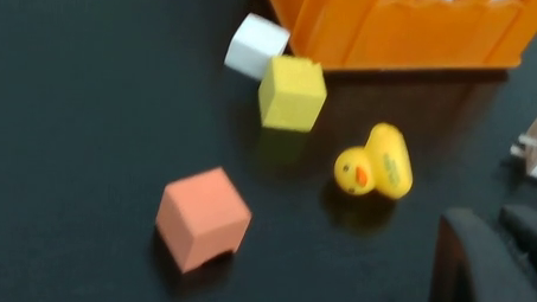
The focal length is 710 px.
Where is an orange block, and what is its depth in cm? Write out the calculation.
Location: (202, 217)
Opposite edges: (162, 237), (240, 198)
Size in the image = sqrt((240 - 162)**2 + (237 - 198)**2) = 87 px
Real size ~ 5.3 cm
Depth = focal length * real size / size in the image = 710 * 5.3 / 87 = 43.3 cm
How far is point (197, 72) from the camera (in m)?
0.550
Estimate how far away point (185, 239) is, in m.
0.403
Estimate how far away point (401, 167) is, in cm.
47.4
